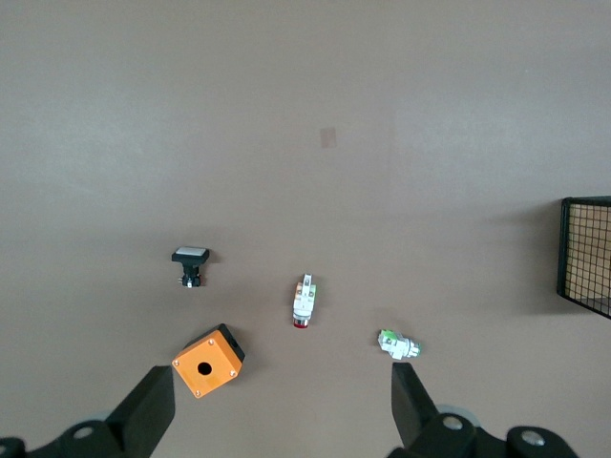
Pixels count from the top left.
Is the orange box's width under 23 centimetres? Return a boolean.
True

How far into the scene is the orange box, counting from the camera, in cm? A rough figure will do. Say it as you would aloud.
Fifty-six centimetres

